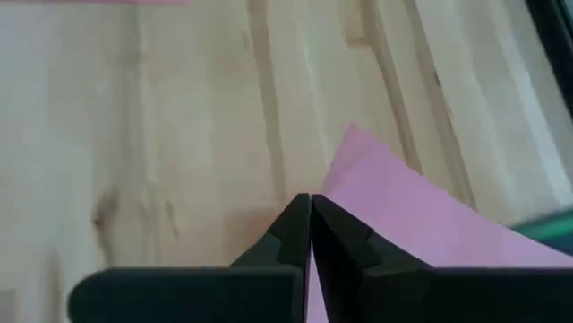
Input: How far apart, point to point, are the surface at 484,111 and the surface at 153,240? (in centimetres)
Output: 31.8 centimetres
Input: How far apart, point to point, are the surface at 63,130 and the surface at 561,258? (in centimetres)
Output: 42.9 centimetres
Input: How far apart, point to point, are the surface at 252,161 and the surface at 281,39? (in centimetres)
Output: 11.8 centimetres
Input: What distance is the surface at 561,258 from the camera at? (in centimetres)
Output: 25.8 centimetres
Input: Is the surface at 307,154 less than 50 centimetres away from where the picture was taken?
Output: yes
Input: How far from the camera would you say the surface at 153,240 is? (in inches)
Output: 8.1 inches
